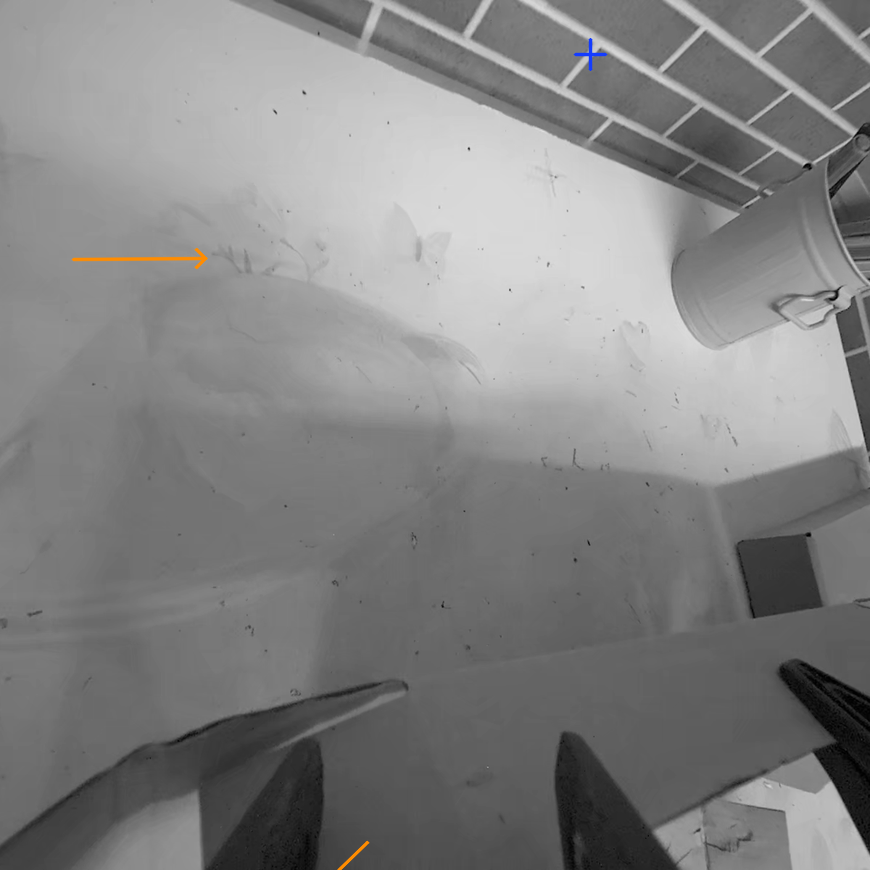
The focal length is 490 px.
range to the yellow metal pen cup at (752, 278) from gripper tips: 42.7 centimeters.
